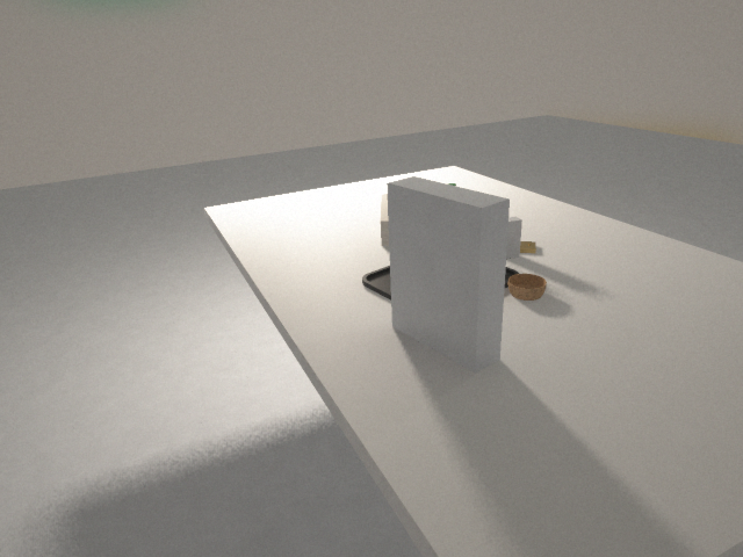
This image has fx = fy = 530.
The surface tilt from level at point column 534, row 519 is 0°.
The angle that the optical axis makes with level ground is 25°.
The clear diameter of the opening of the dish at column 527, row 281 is 0.06m.
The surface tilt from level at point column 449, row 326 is 90°.
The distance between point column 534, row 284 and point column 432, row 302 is 0.29m.
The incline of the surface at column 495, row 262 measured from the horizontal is 90°.
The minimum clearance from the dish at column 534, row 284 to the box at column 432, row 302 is 0.17m.
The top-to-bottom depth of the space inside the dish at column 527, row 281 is 0.02m.
